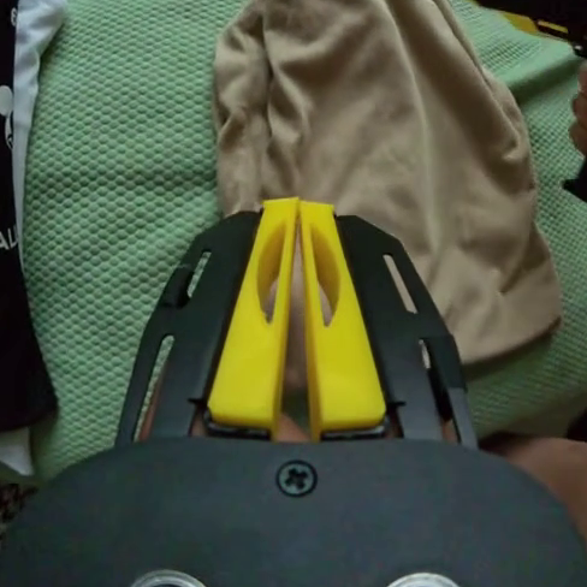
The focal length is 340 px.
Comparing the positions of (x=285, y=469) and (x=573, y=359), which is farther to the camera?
(x=573, y=359)

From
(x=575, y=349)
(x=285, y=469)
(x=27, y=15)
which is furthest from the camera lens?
(x=575, y=349)

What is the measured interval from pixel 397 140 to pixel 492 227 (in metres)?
0.106

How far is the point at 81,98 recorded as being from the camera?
0.596ft

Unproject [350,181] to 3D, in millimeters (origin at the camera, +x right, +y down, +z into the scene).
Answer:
(40, -77, 222)

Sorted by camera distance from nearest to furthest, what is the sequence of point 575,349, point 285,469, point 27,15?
point 285,469 < point 27,15 < point 575,349

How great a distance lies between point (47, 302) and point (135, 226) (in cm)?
8.5

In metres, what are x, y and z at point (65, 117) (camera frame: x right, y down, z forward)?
(-0.161, -0.113, 0.181)

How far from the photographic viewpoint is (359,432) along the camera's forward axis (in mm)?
69

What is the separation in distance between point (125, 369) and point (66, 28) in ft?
0.859

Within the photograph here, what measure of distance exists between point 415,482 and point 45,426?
261 mm

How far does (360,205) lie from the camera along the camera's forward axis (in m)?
0.223

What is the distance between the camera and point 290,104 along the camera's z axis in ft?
0.676

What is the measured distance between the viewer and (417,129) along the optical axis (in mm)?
218

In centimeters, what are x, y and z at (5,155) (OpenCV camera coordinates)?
(-16.4, -6.7, 13.8)

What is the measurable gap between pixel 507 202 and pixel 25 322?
1.194ft

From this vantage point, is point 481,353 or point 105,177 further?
point 481,353

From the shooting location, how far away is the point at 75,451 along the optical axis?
210mm

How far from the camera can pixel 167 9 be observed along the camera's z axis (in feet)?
0.612

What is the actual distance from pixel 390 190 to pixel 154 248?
0.539 feet

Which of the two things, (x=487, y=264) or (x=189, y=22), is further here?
(x=487, y=264)

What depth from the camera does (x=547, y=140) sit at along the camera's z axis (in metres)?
0.245

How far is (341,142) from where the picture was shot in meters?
0.218
